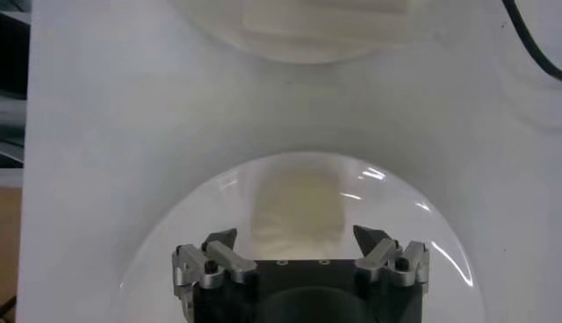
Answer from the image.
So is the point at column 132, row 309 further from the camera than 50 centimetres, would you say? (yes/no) no
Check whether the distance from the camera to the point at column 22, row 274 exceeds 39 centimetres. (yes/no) no
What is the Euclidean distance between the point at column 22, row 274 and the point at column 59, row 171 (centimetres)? 8.8
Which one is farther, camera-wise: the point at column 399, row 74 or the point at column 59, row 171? point at column 399, row 74
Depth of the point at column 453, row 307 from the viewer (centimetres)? 25.6
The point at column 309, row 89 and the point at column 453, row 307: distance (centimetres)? 23.6
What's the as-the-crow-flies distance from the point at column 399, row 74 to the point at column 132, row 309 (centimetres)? 31.1
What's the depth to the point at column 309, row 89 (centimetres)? 26.7
